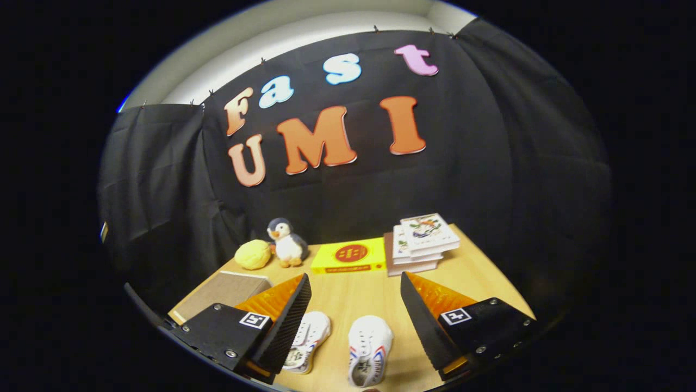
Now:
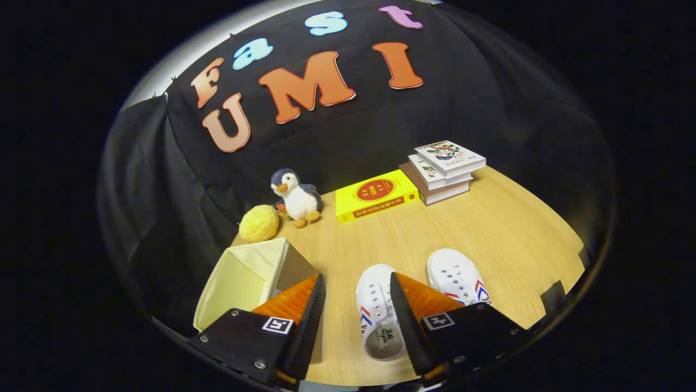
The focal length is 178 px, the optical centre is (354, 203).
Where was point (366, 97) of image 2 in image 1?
[367, 159]
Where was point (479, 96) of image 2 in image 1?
[483, 160]
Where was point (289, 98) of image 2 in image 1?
[299, 152]
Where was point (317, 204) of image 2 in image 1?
[302, 253]
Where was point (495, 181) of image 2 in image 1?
[469, 261]
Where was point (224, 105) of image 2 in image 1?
[247, 142]
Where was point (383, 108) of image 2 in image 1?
[381, 174]
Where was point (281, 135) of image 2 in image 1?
[290, 184]
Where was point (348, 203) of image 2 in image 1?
[325, 259]
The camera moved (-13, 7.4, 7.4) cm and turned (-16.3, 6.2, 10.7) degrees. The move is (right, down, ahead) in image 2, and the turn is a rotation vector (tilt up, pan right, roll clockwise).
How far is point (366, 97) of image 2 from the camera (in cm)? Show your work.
In image 1: (367, 159)
Lens distortion: too large to triangulate
Depth by eye ≈ 60.1 cm
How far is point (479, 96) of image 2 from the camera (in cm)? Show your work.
In image 1: (483, 160)
Lens distortion: too large to triangulate
Depth by eye ≈ 52.8 cm
